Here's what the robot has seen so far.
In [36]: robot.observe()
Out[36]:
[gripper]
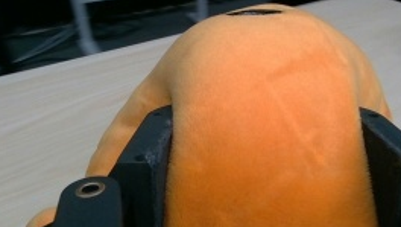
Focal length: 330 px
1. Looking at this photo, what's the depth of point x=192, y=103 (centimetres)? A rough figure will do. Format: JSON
{"answer_cm": 9}
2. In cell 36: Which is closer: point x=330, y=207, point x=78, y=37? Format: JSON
{"answer": "point x=330, y=207"}
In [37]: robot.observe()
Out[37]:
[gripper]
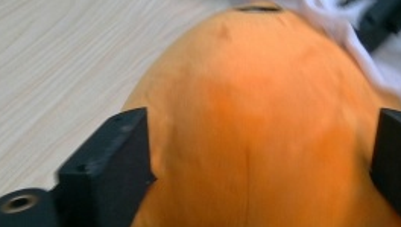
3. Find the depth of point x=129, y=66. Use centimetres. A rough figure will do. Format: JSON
{"answer_cm": 26}
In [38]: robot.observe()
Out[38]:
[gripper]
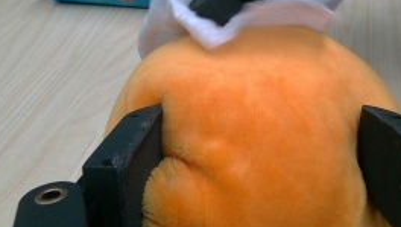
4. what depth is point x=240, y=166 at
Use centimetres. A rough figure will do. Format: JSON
{"answer_cm": 8}
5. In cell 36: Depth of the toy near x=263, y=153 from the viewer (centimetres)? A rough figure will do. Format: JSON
{"answer_cm": 8}
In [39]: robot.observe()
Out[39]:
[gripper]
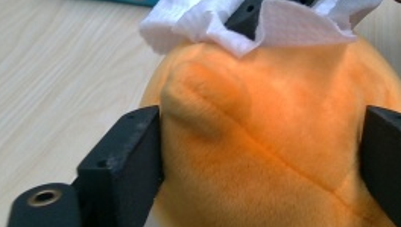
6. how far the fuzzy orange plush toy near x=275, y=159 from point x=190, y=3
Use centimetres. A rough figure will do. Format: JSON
{"answer_cm": 8}
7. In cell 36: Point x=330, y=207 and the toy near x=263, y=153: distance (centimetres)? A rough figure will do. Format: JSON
{"answer_cm": 2}
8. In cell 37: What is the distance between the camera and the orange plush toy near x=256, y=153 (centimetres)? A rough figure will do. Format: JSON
{"answer_cm": 9}
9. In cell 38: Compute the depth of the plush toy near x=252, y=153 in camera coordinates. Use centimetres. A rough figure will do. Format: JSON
{"answer_cm": 8}
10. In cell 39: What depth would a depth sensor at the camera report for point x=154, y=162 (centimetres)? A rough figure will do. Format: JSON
{"answer_cm": 9}
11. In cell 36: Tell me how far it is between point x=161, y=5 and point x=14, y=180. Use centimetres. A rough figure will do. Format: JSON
{"answer_cm": 238}
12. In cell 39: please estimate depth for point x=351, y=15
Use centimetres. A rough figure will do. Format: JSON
{"answer_cm": 13}
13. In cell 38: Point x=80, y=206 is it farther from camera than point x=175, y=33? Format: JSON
{"answer": false}
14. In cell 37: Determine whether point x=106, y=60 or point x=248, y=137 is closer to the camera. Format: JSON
{"answer": "point x=248, y=137"}
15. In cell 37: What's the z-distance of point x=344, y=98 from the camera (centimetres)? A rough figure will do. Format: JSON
{"answer_cm": 10}
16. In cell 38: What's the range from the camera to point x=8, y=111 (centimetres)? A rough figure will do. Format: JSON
{"answer_cm": 26}
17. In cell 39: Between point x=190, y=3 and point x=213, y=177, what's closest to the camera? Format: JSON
{"answer": "point x=213, y=177"}
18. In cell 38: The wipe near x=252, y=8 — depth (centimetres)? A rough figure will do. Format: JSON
{"answer_cm": 12}
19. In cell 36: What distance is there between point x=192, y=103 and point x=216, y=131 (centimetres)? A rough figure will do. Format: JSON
{"answer_cm": 1}
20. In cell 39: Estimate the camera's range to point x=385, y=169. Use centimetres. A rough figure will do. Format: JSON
{"answer_cm": 8}
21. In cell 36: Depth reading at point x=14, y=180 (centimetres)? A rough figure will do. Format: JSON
{"answer_cm": 27}
